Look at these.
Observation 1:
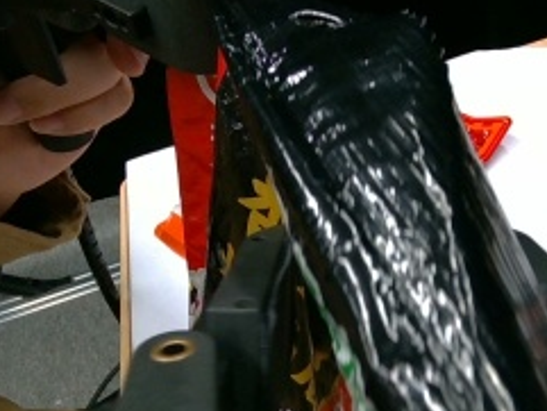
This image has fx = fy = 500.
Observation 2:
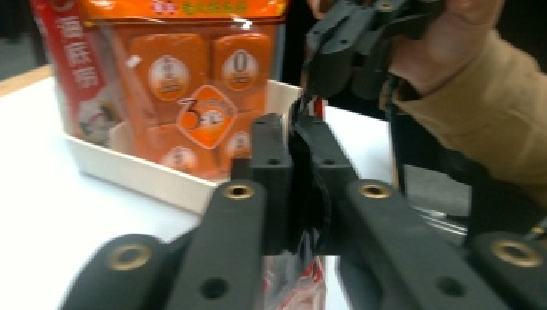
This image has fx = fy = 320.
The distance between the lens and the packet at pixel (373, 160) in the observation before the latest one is 6.5 centimetres.
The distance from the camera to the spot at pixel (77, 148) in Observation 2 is 28.9 centimetres.
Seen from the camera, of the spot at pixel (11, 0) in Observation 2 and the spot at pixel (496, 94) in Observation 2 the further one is the spot at pixel (11, 0) in Observation 2.
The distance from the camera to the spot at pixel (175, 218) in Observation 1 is 41.6 centimetres.
